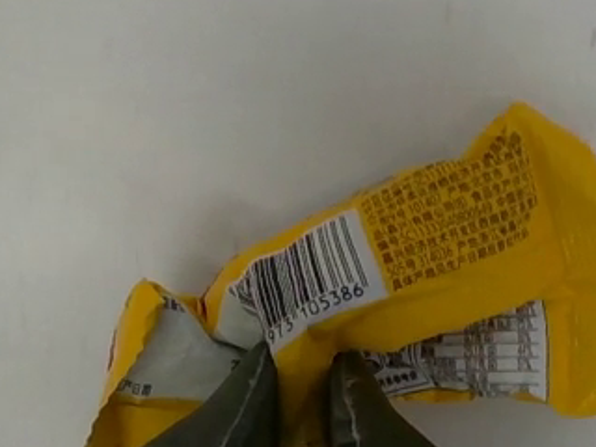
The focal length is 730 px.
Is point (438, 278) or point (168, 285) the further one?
point (168, 285)

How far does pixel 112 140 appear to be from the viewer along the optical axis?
176mm

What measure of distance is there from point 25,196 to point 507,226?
118mm

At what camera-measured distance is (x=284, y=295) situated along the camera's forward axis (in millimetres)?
132

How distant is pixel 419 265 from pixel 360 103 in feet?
0.15

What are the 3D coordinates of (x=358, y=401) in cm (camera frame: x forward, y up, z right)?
(10.7, -2.7, 0.9)

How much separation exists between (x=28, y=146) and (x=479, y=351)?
11.8cm

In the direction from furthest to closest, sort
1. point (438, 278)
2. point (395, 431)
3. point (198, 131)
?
point (198, 131) > point (438, 278) > point (395, 431)

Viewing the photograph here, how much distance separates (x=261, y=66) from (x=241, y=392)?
80mm

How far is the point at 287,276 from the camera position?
133 millimetres

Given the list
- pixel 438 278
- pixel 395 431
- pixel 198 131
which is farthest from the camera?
pixel 198 131

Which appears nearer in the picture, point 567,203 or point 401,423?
point 401,423

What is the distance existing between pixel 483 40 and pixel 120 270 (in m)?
0.10

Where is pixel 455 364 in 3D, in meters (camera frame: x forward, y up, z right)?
(0.140, -0.027, 0.031)

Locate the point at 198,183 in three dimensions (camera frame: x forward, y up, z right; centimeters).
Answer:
(17.0, 0.9, -2.3)

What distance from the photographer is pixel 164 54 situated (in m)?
0.17

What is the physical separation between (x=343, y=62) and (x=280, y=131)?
20mm

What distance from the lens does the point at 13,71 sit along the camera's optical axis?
182 millimetres

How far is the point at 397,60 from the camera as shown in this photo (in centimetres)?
15.6

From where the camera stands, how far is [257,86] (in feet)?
0.54

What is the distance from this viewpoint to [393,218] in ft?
0.42

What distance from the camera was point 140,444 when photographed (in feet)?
0.44
